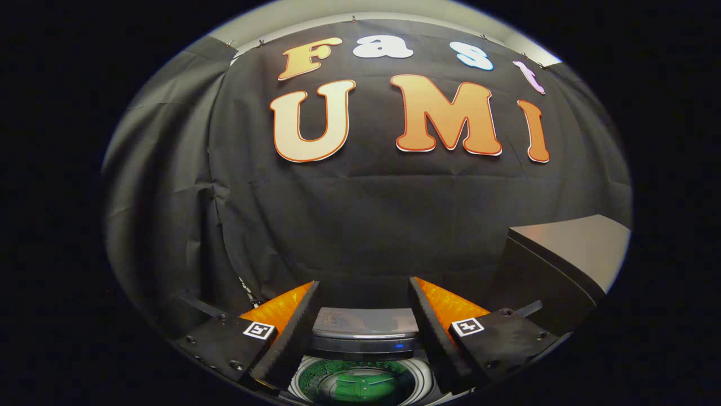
### Can you tell how far point column 213, row 176 is from the camera in centimeters? Reply in plain English.
Approximately 53 cm.

### Please tell me the depth of point column 464, row 254 as seen from the camera. I need it in centimeters. Reply in plain English.
I'd estimate 56 cm.

### What's the depth of point column 507, row 168 in this frame in centimeters? Reply in plain English.
It's about 48 cm away.

### From the viewpoint of this shot, is point column 499, row 162 under 25 cm away? (yes/no)
no

